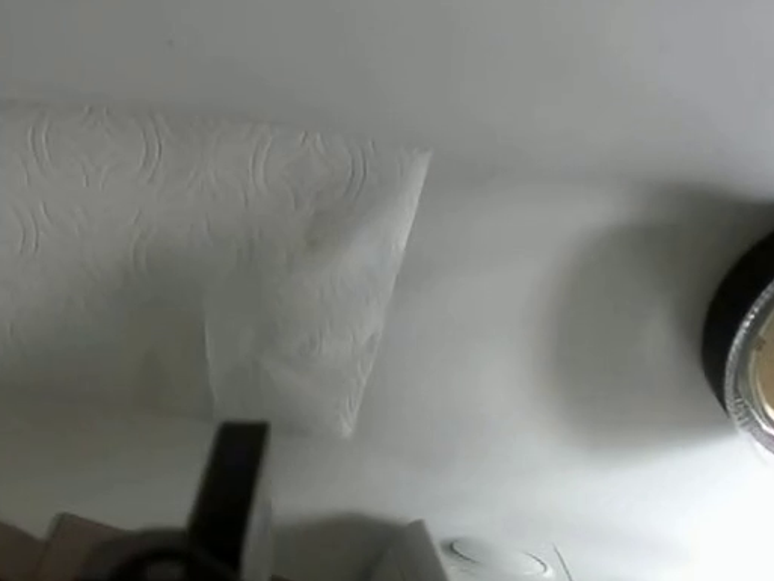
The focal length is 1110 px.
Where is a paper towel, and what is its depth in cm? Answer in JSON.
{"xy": [103, 245], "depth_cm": 54.1}
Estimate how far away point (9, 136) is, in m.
0.514
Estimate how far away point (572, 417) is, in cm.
67.7
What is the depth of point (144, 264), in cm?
55.4
